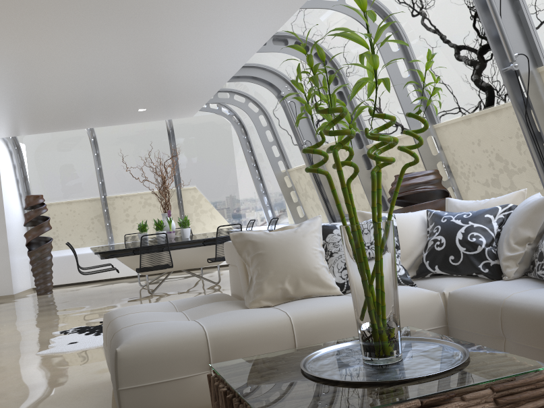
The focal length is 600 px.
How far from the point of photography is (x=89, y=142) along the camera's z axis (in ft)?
39.3

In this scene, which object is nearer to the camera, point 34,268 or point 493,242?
point 493,242

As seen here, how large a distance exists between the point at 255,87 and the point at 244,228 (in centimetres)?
360

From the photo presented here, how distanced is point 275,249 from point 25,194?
32.0 feet

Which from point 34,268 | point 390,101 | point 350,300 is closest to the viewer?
point 350,300

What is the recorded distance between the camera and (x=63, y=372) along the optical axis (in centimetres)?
448

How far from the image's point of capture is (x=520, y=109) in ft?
16.2

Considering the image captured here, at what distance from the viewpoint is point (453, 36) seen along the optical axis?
5.70 meters

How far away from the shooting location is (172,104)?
9.53 m

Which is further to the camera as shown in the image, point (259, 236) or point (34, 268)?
point (34, 268)

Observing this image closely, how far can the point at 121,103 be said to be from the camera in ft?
29.4

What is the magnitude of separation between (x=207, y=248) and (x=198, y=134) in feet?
13.7

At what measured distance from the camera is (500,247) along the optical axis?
3.52 meters

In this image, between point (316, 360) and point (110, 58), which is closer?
point (316, 360)

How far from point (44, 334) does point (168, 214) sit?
3.43 meters

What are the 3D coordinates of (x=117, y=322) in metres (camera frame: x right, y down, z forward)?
(-0.92, 0.71, 3.56)

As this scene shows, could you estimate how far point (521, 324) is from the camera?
285 cm

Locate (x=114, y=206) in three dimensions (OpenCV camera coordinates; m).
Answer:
(-3.27, 0.06, 12.30)

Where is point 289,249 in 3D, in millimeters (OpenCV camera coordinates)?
(105, 276, 3607)

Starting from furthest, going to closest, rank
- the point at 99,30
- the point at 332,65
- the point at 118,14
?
the point at 332,65
the point at 99,30
the point at 118,14

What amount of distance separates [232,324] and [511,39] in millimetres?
3374

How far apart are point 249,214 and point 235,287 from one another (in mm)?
8502

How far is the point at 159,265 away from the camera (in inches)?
323
